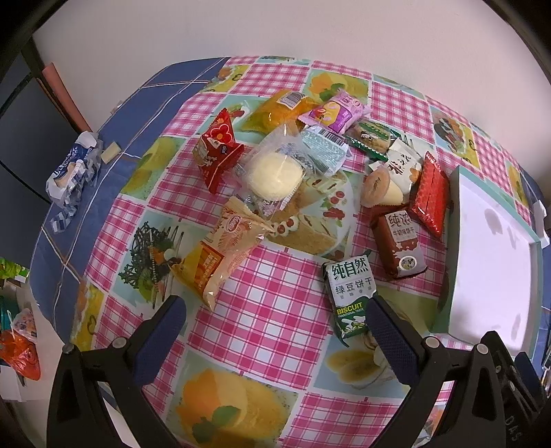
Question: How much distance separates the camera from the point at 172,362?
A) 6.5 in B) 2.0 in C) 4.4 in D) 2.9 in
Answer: A) 6.5 in

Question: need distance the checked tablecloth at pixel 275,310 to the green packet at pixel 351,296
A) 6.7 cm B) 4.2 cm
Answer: A) 6.7 cm

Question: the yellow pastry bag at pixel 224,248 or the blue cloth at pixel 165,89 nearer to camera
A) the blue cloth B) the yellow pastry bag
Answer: B) the yellow pastry bag

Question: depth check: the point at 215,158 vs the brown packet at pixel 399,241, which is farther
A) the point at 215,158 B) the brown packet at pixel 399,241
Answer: A) the point at 215,158

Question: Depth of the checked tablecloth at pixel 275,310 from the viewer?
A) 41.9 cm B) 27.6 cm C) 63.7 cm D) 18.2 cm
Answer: D) 18.2 cm

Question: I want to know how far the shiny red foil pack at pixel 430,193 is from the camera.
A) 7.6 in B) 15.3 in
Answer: A) 7.6 in

